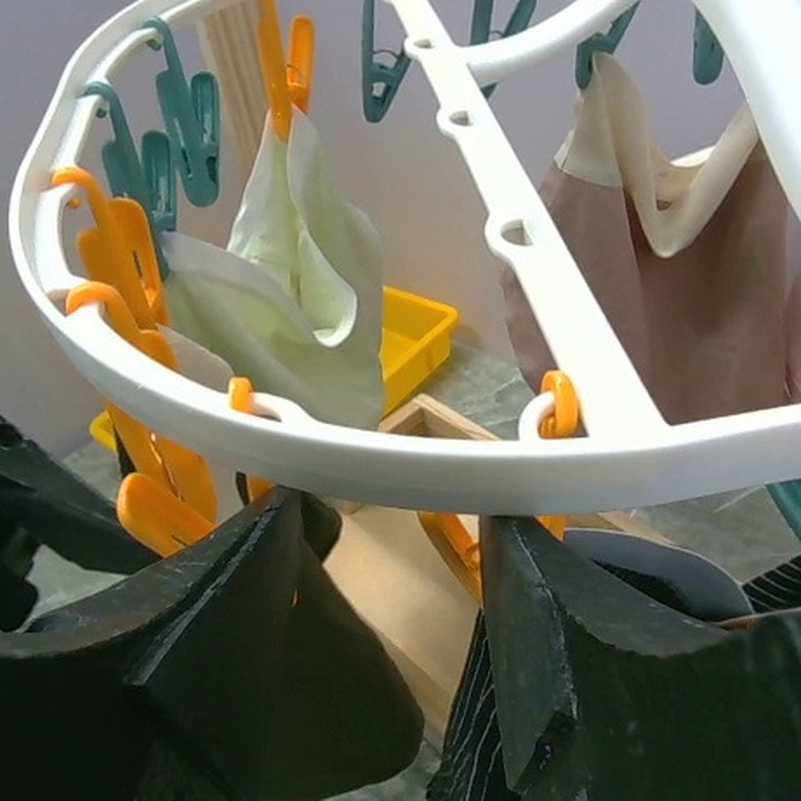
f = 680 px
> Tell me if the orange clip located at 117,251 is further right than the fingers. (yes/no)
No
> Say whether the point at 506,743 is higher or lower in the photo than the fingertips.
Lower
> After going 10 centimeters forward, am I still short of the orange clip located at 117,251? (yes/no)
No
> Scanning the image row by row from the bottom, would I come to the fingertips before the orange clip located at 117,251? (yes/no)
Yes
